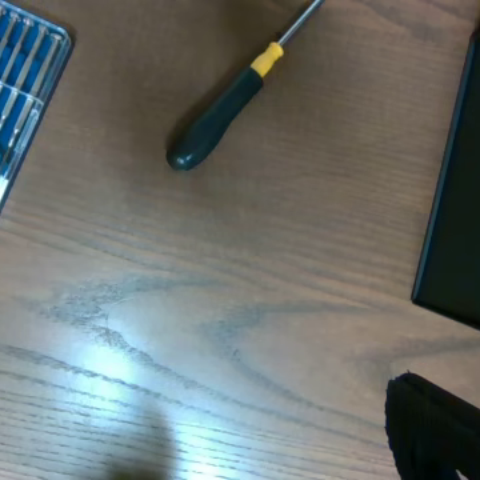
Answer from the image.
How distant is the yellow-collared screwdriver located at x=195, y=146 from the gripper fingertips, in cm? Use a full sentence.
Right now, the yellow-collared screwdriver located at x=195, y=146 is 19.1 cm from the gripper tips.
